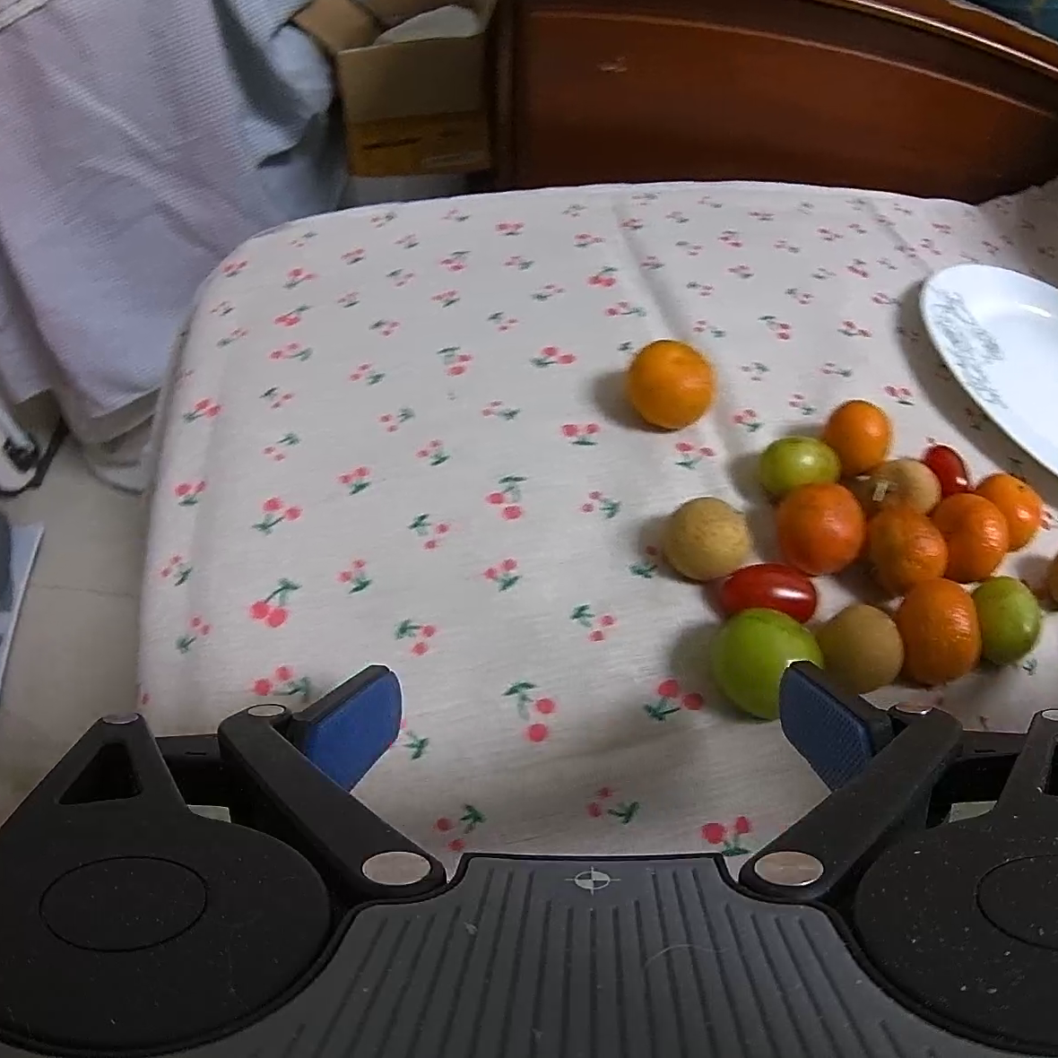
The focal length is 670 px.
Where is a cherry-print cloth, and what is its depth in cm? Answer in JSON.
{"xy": [411, 469], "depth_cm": 23.9}
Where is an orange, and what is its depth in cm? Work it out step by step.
Position in the image: (670, 379)
Opposite edges: (638, 353), (700, 415)
Apparent span = √((700 - 638)² + (415 - 353)²) = 88 px
True span ≈ 3.3 cm
Depth = focal length × true span / apparent span = 670 × 3.3 / 88 = 25.1 cm
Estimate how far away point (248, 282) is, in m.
0.303
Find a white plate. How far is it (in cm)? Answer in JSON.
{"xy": [1043, 363], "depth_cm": 31.8}
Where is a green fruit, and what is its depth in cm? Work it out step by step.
Position in the image: (759, 643)
Opposite edges: (727, 697), (793, 620)
Apparent span = √((793 - 727)² + (697 - 620)²) = 101 px
True span ≈ 2.8 cm
Depth = focal length × true span / apparent span = 670 × 2.8 / 101 = 18.6 cm
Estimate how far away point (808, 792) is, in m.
0.176
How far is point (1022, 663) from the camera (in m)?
0.203
